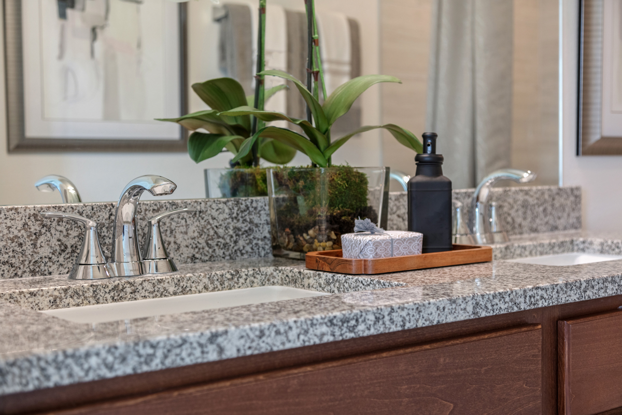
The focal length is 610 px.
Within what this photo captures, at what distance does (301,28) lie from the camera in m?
1.29

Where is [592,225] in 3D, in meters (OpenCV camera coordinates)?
(0.81, 0.05, 1.76)

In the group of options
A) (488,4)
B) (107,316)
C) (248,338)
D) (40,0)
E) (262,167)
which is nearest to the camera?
(248,338)

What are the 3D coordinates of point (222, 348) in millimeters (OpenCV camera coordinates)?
(-79, 125, 545)

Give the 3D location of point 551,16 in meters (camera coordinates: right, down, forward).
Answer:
(0.66, -0.53, 1.70)

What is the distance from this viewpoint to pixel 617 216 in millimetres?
1824

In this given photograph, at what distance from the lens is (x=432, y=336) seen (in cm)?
71

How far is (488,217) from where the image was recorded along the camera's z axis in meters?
1.40

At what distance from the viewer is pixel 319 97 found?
130cm

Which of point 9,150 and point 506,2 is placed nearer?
point 9,150

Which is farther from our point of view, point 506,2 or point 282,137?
point 506,2

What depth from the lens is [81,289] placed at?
854mm

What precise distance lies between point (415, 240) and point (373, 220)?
0.40 ft

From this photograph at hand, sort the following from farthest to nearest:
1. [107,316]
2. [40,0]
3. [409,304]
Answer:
1. [40,0]
2. [107,316]
3. [409,304]

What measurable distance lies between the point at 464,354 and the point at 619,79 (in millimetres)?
1368

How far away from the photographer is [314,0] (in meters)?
1.31

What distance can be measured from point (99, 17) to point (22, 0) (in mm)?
119

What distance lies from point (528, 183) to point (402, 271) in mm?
911

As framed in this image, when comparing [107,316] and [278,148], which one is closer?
[107,316]

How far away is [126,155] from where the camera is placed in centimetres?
106

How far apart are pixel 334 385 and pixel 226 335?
0.14 meters

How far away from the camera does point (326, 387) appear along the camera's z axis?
61 cm

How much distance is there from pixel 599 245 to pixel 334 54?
748mm
